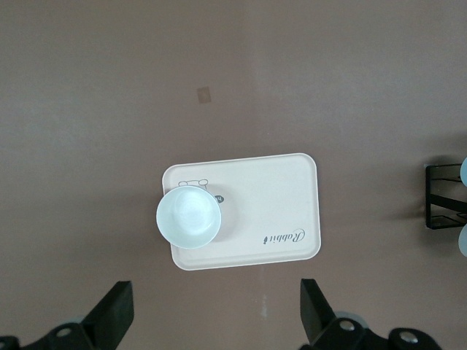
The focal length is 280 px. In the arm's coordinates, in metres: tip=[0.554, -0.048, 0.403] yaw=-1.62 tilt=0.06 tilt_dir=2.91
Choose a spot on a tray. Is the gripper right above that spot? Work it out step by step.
Tray: pixel (266, 195)
Going straight down, the gripper lands at: (232, 180)
Error right in the image ~ 0.068 m
Error up in the image ~ -0.031 m
Image right, in the arm's axes = (cos(yaw), sin(yaw)) = (cos(-1.62), sin(-1.62)) = (-0.049, -0.999)
Image up, in the arm's axes = (-sin(yaw), cos(yaw)) = (0.999, -0.049)
Move = error right * image right + error up * image up = 0.068 * (-0.049, -0.999) + (-0.031) * (0.999, -0.049) = (-0.034, -0.066) m
Goal = tip + move = (0.554, -0.048) + (-0.034, -0.066) = (0.520, -0.114) m
Distance to move = sqrt((-0.034)**2 + (-0.066)**2) = 0.074 m
Lined up (within 0.02 m)? 0.074 >= 0.02, so no
